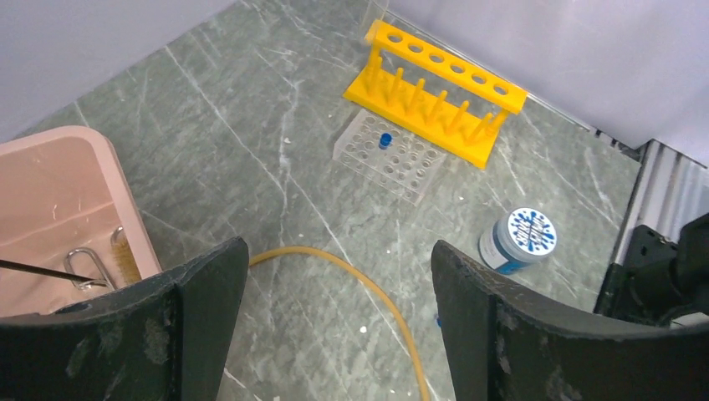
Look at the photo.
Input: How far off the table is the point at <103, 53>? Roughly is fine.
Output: Approximately 3 cm.
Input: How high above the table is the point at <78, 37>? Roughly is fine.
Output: Approximately 7 cm.
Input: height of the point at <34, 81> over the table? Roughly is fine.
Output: Approximately 5 cm.
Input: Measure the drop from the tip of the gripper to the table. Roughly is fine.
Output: Approximately 27 cm.
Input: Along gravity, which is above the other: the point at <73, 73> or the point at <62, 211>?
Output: The point at <62, 211>.
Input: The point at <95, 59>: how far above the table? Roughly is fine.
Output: Approximately 3 cm.
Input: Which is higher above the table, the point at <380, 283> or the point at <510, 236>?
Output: The point at <510, 236>.
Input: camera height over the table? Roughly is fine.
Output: Approximately 41 cm.
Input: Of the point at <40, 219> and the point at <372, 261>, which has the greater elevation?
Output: The point at <40, 219>.
